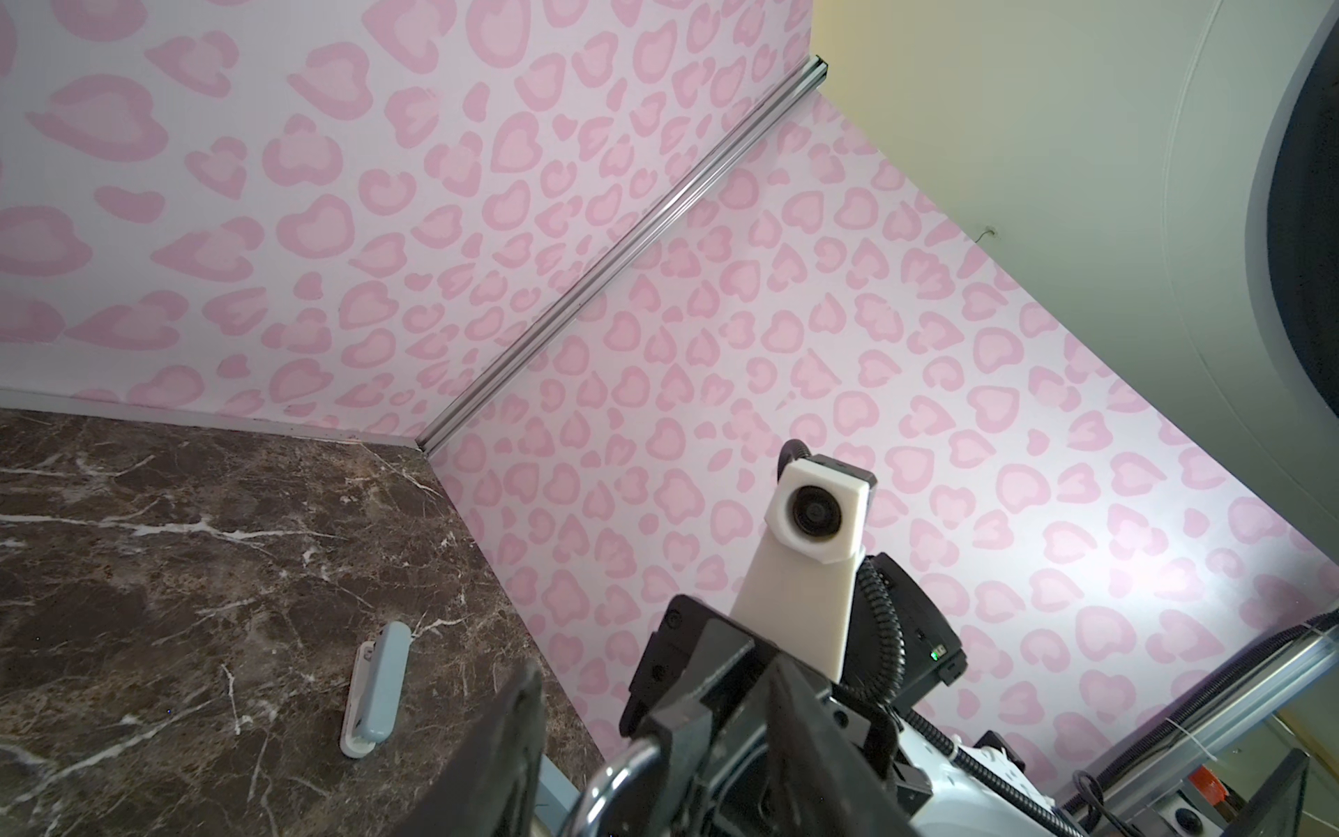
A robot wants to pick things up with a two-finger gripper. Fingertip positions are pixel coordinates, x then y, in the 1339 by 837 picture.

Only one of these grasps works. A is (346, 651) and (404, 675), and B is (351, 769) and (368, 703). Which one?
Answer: A

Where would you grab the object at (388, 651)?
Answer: [[335, 681], [402, 700]]

